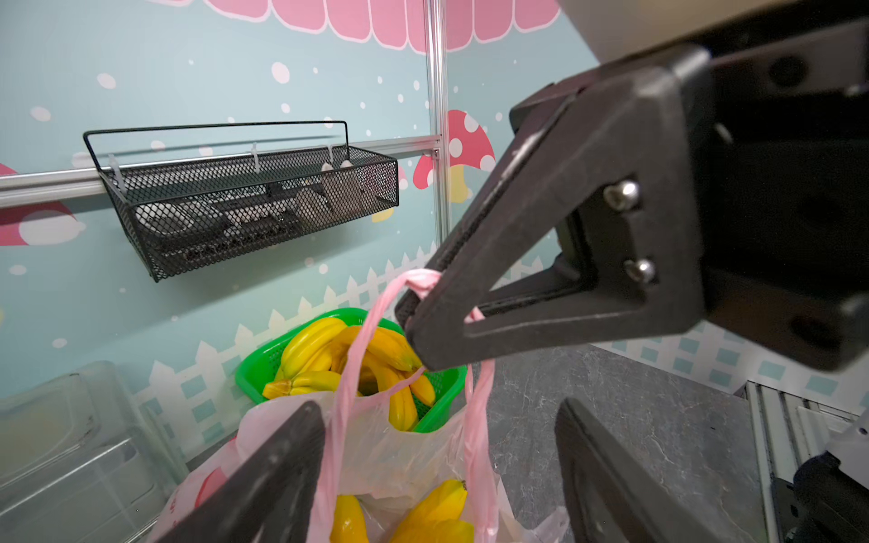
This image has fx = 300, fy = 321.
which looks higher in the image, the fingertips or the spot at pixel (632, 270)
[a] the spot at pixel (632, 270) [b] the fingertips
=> a
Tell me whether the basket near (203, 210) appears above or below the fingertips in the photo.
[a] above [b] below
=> a
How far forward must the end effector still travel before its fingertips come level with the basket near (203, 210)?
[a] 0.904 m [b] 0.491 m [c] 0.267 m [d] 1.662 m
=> c
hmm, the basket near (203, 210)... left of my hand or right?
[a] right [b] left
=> b
